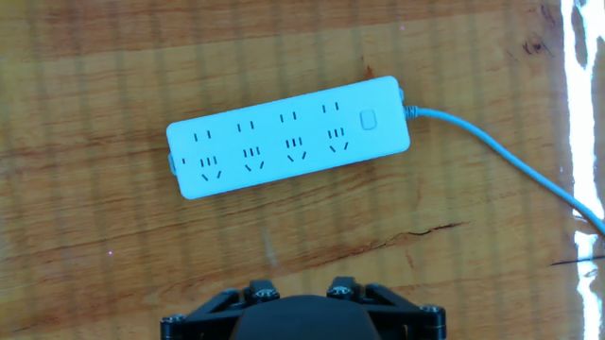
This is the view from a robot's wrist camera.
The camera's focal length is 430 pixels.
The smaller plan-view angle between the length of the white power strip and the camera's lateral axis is 13°.
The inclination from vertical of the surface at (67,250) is 90°.
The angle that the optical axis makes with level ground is 88°.
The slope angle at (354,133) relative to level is 1°.
